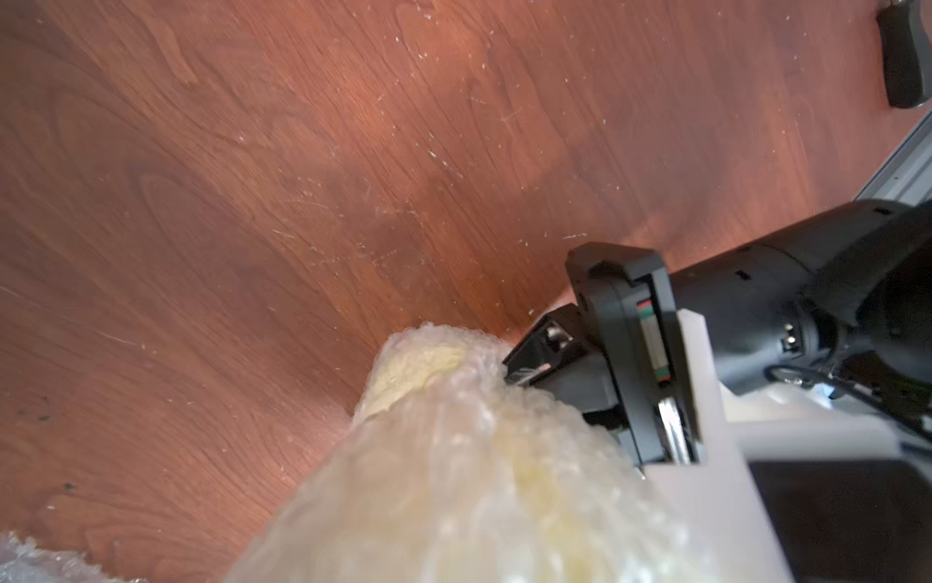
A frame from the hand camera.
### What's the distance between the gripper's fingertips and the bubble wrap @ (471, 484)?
Roughly 1.1 in

